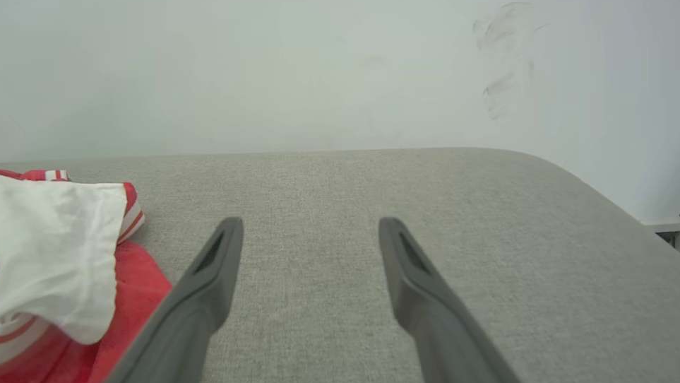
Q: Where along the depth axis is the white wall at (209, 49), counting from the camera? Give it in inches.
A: 19.9 in
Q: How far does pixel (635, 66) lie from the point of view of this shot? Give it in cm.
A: 60.2 cm
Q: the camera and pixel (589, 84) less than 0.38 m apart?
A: No
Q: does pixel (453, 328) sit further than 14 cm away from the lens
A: No
